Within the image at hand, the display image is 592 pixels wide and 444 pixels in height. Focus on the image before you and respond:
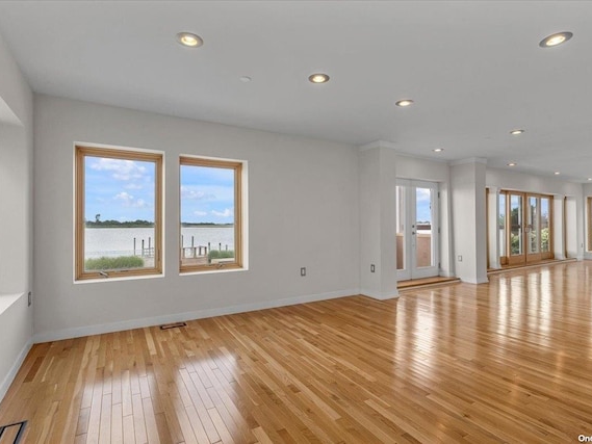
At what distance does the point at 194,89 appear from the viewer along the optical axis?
338 centimetres

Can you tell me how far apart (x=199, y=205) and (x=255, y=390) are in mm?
2795

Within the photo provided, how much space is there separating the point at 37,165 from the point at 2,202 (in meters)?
0.64

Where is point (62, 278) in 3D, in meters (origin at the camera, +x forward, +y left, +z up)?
(3.58, 2.50, -0.60)

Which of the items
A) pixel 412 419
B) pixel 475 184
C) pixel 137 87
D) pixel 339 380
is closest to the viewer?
pixel 412 419

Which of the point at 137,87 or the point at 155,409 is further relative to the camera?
the point at 137,87

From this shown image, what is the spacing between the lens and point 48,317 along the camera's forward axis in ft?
11.6

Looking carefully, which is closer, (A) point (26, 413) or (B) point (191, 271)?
(A) point (26, 413)

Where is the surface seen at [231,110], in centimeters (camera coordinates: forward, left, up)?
(399, 78, 135)

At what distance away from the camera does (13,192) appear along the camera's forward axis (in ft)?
10.1

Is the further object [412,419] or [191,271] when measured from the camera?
[191,271]

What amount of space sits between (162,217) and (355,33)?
3089mm

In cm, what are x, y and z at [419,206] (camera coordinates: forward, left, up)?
(693, -265, 33)

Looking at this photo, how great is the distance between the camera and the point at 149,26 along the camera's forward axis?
2.31 metres

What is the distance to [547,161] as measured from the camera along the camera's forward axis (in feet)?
23.2

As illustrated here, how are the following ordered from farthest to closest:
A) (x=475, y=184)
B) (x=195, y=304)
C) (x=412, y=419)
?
1. (x=475, y=184)
2. (x=195, y=304)
3. (x=412, y=419)

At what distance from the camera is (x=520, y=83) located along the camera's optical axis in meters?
3.12

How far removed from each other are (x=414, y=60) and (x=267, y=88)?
1419 millimetres

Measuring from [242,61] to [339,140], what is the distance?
2906mm

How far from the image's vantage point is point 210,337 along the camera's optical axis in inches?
142

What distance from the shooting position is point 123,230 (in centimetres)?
406

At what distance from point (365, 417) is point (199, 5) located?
2827 millimetres

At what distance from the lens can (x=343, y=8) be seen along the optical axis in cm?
207
